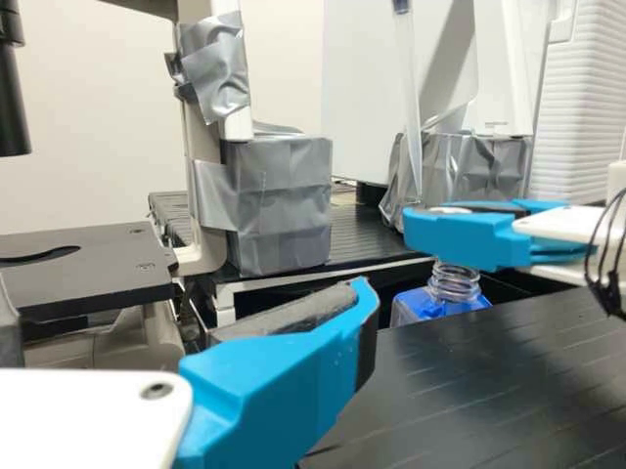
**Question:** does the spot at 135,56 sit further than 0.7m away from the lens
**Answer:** yes

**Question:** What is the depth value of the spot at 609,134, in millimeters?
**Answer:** From where the picture was taken, the spot at 609,134 is about 476mm away.

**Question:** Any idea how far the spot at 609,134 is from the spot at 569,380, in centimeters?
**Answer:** The 3D distance between the spot at 609,134 and the spot at 569,380 comes to 36.9cm.

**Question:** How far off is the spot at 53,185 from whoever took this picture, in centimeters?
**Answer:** The camera is separated from the spot at 53,185 by 98.1cm.

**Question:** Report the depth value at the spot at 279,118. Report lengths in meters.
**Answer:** From the lens, the spot at 279,118 is about 1.149m away.

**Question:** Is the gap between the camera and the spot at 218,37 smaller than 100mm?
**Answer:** no

